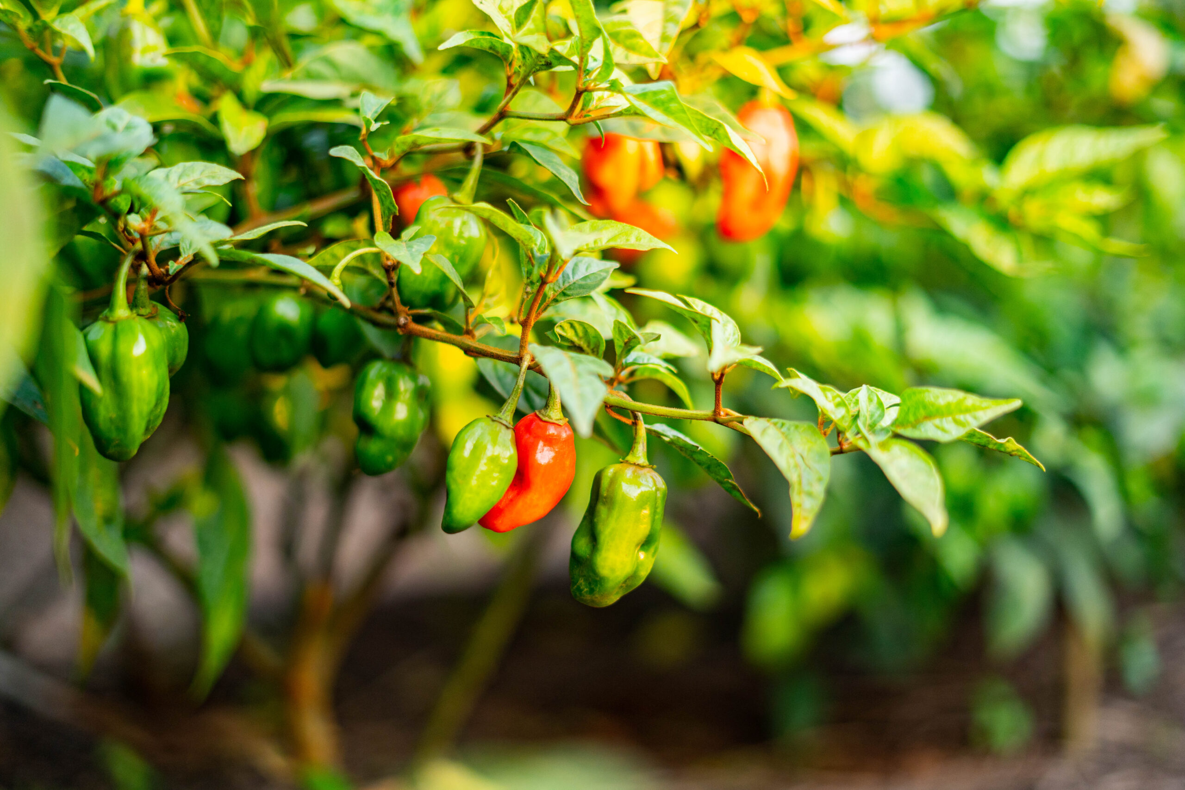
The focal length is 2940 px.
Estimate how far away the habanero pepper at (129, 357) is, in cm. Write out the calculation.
Edges: (127, 254), (126, 460)
Actual size ~ 5.9 cm
Size in pixels = sqrt((127 - 126)**2 + (460 - 254)**2) = 206 px
Distance = focal length * actual size / size in pixels = 2940 * 5.9 / 206 = 84.2 cm
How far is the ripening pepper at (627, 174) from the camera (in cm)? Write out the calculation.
Edges: (610, 132), (610, 216)
Actual size ~ 2.7 cm
Size in pixels = 216 - 132 = 84 px
Distance = focal length * actual size / size in pixels = 2940 * 2.7 / 84 = 94.5 cm
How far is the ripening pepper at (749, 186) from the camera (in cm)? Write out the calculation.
Edges: (771, 102), (740, 241)
Actual size ~ 4.6 cm
Size in pixels = sqrt((771 - 740)**2 + (241 - 102)**2) = 142 px
Distance = focal length * actual size / size in pixels = 2940 * 4.6 / 142 = 95.2 cm
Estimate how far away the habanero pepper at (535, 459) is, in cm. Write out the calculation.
Edges: (552, 385), (497, 532)
Actual size ~ 4.6 cm
Size in pixels = sqrt((552 - 497)**2 + (532 - 385)**2) = 157 px
Distance = focal length * actual size / size in pixels = 2940 * 4.6 / 157 = 86.1 cm
